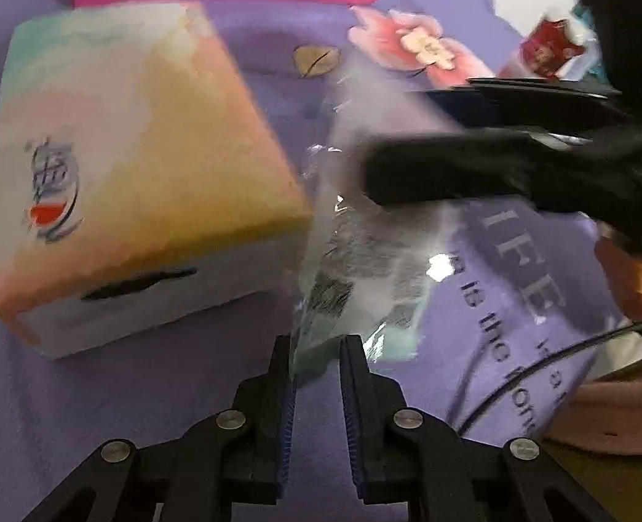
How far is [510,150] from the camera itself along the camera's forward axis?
85mm

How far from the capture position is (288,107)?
19.2 cm

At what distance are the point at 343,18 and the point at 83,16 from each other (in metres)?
0.233

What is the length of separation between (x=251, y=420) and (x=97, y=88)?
3.95 inches

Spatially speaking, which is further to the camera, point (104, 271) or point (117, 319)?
point (117, 319)

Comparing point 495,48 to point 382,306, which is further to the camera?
point 495,48

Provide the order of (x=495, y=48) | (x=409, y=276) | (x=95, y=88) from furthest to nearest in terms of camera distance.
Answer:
(x=495, y=48)
(x=409, y=276)
(x=95, y=88)

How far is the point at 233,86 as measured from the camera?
10.9cm

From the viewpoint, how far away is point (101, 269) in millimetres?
72

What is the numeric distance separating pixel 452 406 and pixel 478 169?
4.01 inches

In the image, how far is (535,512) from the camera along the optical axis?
0.048m

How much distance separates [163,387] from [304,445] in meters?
0.052

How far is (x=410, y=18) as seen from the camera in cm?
32.7

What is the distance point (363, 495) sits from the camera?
0.215 feet

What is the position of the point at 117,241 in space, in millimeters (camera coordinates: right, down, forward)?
(-44, -4, 74)

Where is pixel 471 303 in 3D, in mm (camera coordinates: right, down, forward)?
(73, 21, 172)

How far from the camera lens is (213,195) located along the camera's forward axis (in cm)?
8.8

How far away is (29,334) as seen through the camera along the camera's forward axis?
0.078 meters

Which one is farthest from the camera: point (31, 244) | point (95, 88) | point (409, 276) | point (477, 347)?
point (477, 347)

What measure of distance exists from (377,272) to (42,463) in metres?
0.129

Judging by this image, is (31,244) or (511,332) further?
(511,332)

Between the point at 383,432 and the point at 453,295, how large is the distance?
0.107 metres

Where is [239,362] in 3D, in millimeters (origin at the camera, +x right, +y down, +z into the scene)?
(-28, 35, 125)
